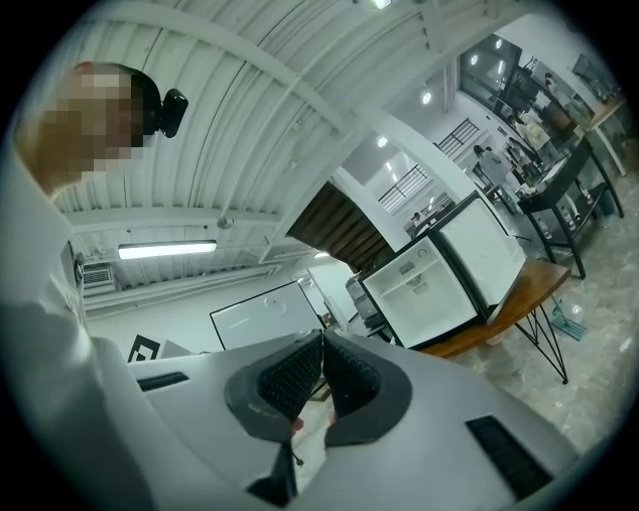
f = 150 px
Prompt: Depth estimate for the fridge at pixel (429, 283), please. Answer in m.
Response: 0.72 m

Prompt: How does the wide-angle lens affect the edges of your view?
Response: The corners are dark and the scene looks curved and distorted.

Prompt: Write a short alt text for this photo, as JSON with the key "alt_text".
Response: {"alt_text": "Fisheye view past dark gripper jaws of a bright workshop, with an open white box-like appliance on a wooden table and a person with a pixelated face at the left"}

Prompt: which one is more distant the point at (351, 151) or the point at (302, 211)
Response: the point at (302, 211)

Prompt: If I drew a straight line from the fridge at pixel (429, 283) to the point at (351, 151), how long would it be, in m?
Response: 1.90 m

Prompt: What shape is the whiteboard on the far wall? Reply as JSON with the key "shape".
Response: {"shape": "rectangular"}

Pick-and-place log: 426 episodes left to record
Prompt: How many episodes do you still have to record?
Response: 426 episodes

